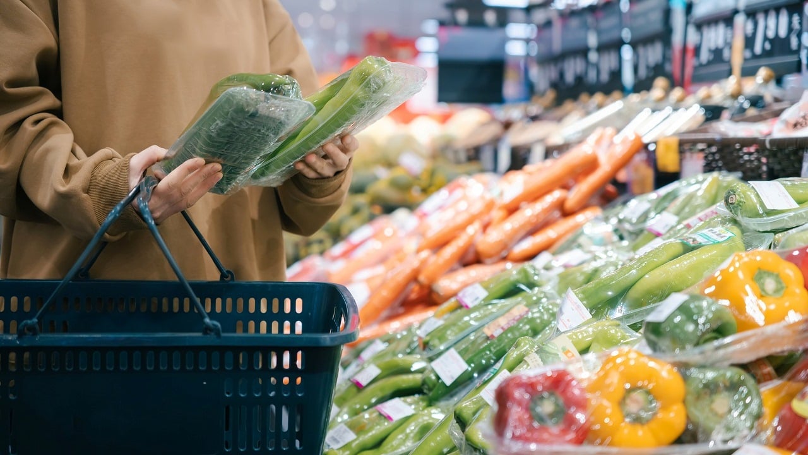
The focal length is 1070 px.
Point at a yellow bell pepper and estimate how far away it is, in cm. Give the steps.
Position in the image: (636, 402)
Edge pixels: (588, 383), (687, 420)
Size in pixels = √((687 − 588)² + (420 − 383)²) = 106 px
True size ≈ 8.7 cm
Distance = focal length × true size ÷ size in pixels = 1070 × 8.7 ÷ 106 = 87.8 cm
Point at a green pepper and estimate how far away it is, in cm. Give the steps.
Position in the image: (495, 347)
Edge pixels: (428, 392), (554, 300)
Size in pixels = √((554 − 428)² + (392 − 300)²) = 156 px
True size ≈ 19.0 cm
Distance = focal length × true size ÷ size in pixels = 1070 × 19.0 ÷ 156 = 130.3 cm
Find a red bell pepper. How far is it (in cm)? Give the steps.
Position in the image: (542, 409)
Edge pixels: (498, 406), (586, 411)
Size in pixels = √((586 − 498)² + (411 − 406)²) = 88 px
True size ≈ 7.3 cm
Distance = focal length × true size ÷ size in pixels = 1070 × 7.3 ÷ 88 = 88.8 cm
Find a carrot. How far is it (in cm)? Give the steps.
Position in the image: (555, 175)
Edge pixels: (504, 207), (594, 150)
Size in pixels = √((594 − 504)² + (207 − 150)²) = 107 px
True size ≈ 18.8 cm
Distance = focal length × true size ÷ size in pixels = 1070 × 18.8 ÷ 107 = 188.0 cm
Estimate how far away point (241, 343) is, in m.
0.97
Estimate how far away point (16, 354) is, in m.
0.96
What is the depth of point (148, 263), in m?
1.24
